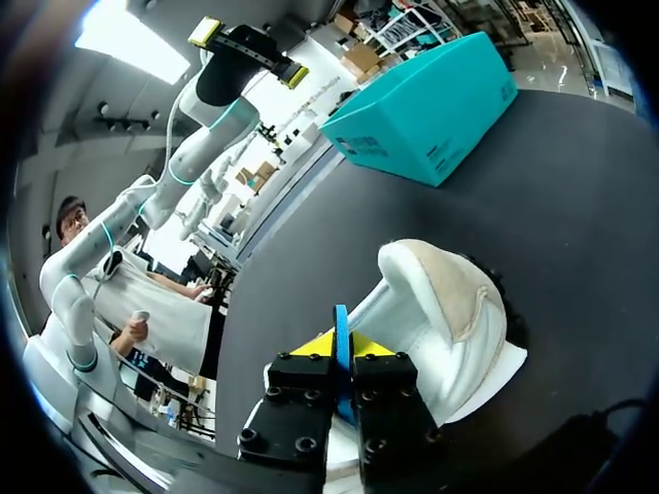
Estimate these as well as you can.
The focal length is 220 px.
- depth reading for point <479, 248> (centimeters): 18
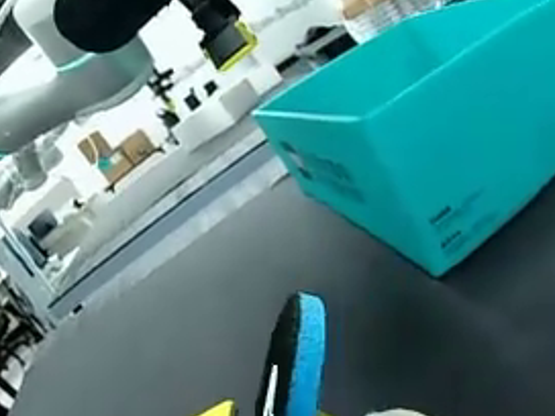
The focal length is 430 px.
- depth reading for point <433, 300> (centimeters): 29
